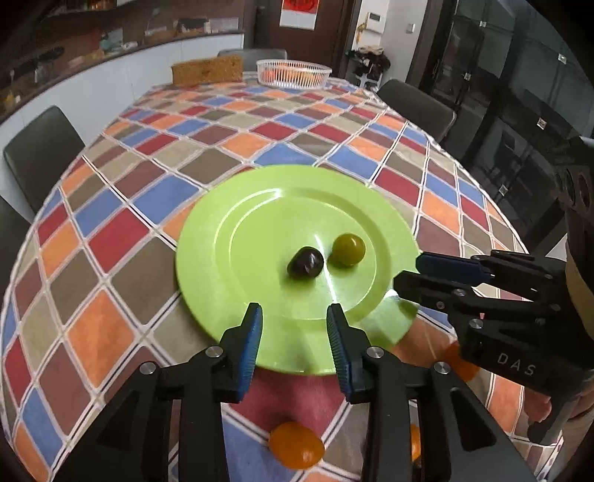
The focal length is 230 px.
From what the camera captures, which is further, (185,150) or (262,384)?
(185,150)

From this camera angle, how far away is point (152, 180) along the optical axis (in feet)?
0.818

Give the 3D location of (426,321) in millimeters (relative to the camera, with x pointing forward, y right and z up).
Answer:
(178, 121, -63)

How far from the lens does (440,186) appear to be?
33.1 centimetres

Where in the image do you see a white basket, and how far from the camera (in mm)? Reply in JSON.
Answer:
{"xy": [293, 72], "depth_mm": 567}

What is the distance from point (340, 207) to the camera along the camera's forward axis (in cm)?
24.0

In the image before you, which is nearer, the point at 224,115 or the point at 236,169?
the point at 236,169

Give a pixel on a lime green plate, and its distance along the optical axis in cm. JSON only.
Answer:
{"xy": [238, 223], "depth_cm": 21.0}

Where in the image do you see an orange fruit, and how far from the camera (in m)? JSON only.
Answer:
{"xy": [296, 445], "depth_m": 0.094}

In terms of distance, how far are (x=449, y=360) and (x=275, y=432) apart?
0.140m

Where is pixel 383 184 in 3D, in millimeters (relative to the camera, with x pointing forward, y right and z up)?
(296, 125, 95)

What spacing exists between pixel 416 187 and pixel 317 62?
2.227 metres

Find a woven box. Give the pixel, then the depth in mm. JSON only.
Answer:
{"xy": [207, 72], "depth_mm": 556}

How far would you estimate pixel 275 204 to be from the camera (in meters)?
0.232

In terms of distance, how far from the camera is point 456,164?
0.414 meters

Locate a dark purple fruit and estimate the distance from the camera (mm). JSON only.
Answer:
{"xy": [305, 262], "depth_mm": 175}

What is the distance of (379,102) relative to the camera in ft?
2.088

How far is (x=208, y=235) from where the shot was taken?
188 millimetres

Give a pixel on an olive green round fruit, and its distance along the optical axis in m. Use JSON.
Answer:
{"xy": [348, 249], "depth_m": 0.184}

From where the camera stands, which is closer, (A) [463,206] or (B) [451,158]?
(A) [463,206]

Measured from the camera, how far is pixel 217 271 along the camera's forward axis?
171 mm

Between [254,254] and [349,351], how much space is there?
0.427 feet

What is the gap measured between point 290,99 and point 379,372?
619 millimetres
